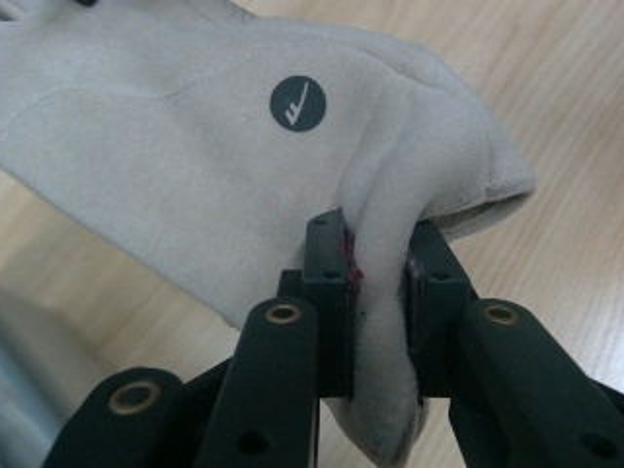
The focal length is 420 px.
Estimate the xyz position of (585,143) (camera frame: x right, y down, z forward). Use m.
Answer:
(0.146, -0.048, 0.219)

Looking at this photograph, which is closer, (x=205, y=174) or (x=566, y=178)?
(x=205, y=174)

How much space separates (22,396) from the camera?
0.142m

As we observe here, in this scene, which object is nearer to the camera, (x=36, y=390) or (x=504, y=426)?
(x=504, y=426)

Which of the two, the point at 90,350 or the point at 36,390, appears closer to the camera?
the point at 36,390

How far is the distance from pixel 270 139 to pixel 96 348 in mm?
197

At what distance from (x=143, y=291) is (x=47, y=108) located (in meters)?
0.164

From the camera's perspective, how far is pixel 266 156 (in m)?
0.110

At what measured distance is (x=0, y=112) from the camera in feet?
0.351

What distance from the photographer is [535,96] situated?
0.240 meters

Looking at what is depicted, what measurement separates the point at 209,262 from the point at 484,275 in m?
0.148

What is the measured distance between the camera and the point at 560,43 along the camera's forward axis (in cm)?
25.0

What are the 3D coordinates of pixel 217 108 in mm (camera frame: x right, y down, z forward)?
(-25, -33, 111)

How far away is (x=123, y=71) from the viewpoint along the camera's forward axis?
4.47 inches

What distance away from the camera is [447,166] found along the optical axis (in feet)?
0.304

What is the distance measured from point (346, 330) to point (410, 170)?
0.038m

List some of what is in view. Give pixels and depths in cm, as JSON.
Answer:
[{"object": "round dark logo", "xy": [297, 104], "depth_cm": 11.1}]

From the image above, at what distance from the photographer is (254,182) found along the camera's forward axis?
0.358 feet
